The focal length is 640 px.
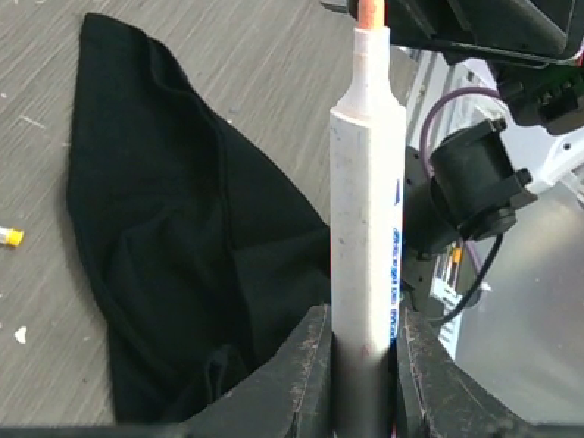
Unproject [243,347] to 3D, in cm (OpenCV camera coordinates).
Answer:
(-3.1, 8.6, 42.7)

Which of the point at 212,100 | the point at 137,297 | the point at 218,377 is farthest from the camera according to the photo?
the point at 212,100

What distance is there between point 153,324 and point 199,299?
0.040m

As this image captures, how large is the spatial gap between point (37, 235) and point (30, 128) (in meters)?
0.081

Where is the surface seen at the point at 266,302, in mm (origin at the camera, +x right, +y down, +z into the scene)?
(-15, 56, 428)

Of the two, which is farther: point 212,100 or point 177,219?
point 212,100

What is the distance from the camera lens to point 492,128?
19.44 inches

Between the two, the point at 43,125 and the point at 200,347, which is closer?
the point at 200,347

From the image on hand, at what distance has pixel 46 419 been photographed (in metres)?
0.381

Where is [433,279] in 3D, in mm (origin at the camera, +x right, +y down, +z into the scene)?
(137, 59, 602)

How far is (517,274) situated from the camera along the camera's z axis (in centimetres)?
68.2

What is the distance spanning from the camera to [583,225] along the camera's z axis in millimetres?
804

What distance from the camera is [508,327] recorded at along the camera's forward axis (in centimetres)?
63.3

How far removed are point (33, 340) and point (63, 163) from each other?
12.8 cm

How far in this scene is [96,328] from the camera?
420 millimetres

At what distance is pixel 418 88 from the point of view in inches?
28.90

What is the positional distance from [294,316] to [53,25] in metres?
0.289

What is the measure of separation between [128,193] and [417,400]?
0.399 metres

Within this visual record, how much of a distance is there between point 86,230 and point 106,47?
161 millimetres

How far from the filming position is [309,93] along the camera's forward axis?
0.633m

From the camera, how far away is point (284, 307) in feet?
1.415

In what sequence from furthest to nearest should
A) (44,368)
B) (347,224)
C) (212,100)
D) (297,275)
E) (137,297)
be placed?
(212,100)
(297,275)
(137,297)
(44,368)
(347,224)

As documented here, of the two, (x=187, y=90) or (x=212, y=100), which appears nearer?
(x=187, y=90)
